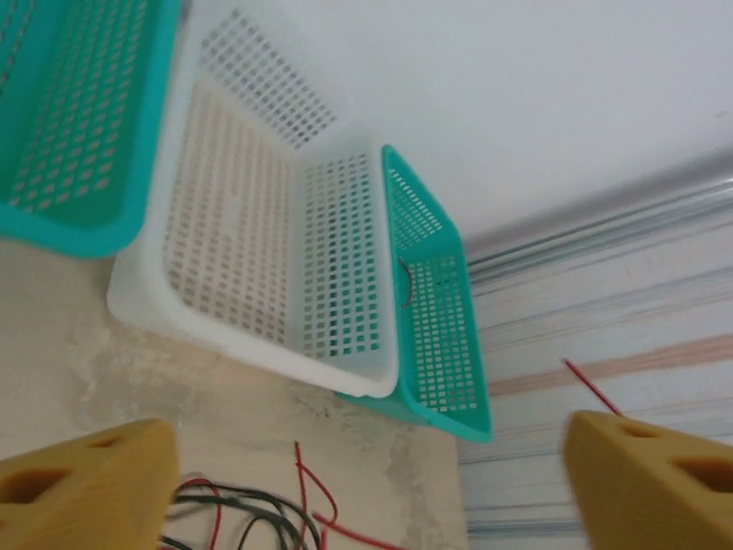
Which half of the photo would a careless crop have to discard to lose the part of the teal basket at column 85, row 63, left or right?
left
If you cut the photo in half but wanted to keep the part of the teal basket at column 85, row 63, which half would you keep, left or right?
left
